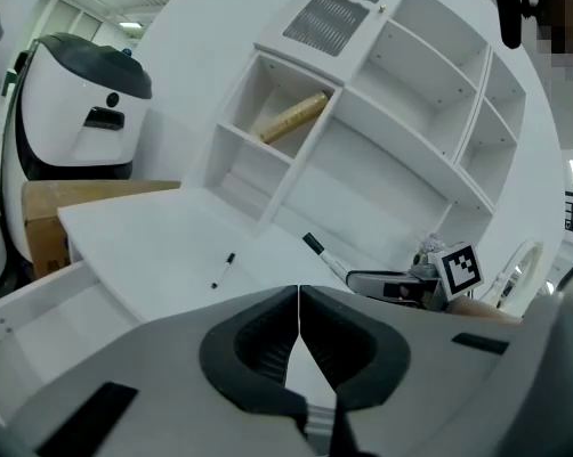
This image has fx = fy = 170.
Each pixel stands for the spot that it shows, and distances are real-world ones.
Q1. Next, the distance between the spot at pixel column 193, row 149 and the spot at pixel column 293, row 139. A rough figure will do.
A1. Around 49 cm.

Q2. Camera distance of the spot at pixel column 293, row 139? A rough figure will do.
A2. Maybe 62 cm.

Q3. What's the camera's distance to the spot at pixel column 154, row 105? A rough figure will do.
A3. It's roughly 68 cm from the lens.

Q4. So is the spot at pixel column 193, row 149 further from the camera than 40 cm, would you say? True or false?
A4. True

